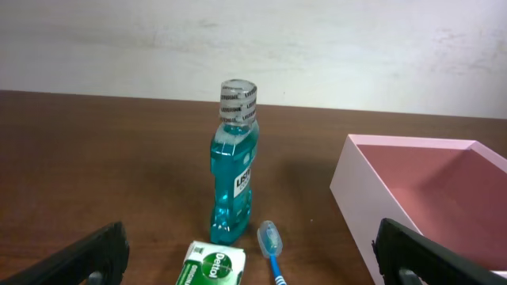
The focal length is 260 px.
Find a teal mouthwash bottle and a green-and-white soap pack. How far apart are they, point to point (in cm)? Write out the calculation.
Teal mouthwash bottle: pixel (233, 147), depth ≈ 22.0 cm
Green-and-white soap pack: pixel (214, 264), depth ≈ 23.0 cm
Gap across the image ≈ 10.6 cm
Depth gap = 23.0 − 22.0 = 1.0 cm
Straight-line distance = √(gap across the image² + depth gap²) = √(10.6² + 1.0²) = 10.6 cm
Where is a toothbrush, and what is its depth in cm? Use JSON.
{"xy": [268, 236], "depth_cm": 27.6}
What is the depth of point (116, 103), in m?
0.564
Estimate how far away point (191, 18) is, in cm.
52.5
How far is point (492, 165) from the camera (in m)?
0.330
